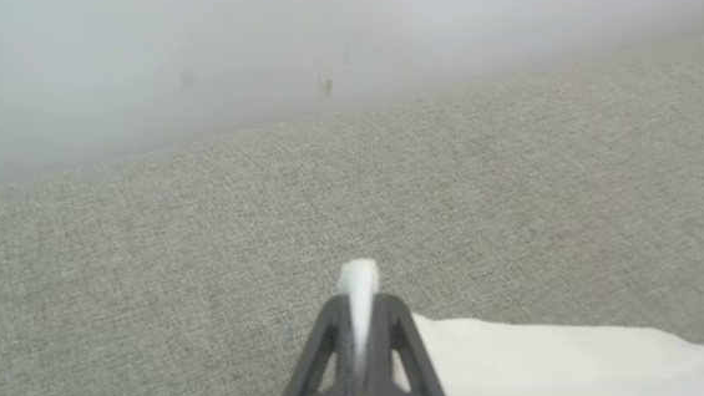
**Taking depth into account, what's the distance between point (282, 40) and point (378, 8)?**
0.065 metres

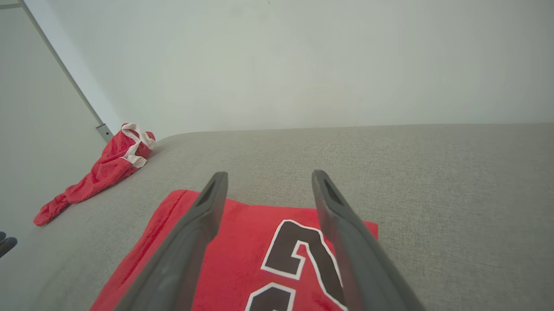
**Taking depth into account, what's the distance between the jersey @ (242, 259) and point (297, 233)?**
0.046 metres

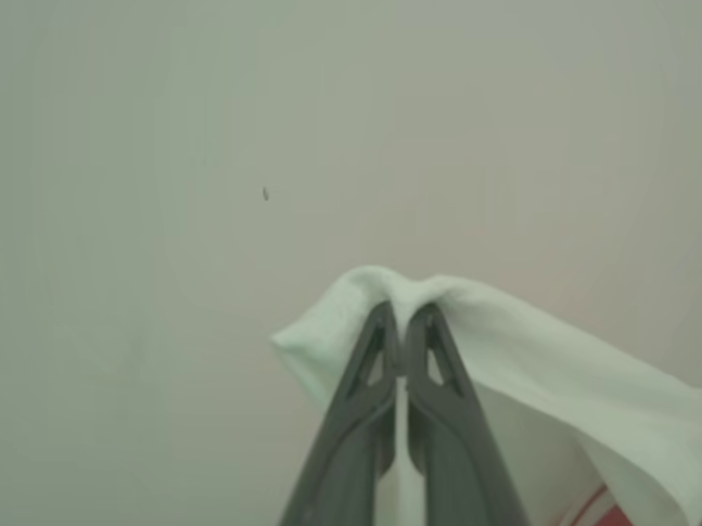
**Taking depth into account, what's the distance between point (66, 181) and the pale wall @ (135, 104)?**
0.064 metres

